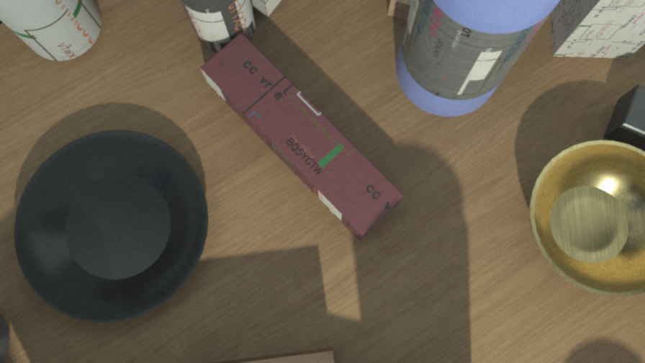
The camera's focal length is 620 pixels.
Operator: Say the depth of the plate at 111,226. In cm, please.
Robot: 50.2
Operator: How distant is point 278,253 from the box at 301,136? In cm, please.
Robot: 9.7
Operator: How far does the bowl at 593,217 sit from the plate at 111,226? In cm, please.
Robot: 38.9
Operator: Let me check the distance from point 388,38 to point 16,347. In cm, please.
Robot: 39.5
